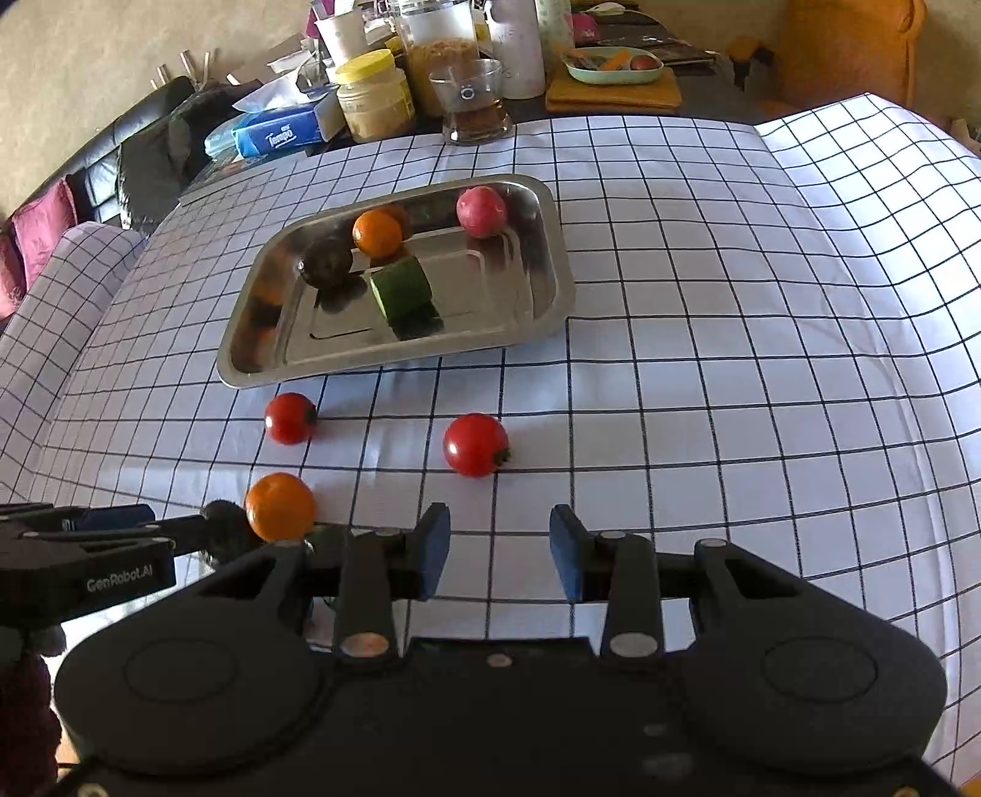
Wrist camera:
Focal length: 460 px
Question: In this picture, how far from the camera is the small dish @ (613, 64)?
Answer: About 46.6 cm

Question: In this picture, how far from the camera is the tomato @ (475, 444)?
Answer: About 23.1 cm

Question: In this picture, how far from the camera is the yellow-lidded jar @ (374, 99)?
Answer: About 44.3 cm

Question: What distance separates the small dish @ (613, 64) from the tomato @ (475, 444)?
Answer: About 54.3 cm

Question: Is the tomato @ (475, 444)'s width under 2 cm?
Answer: No

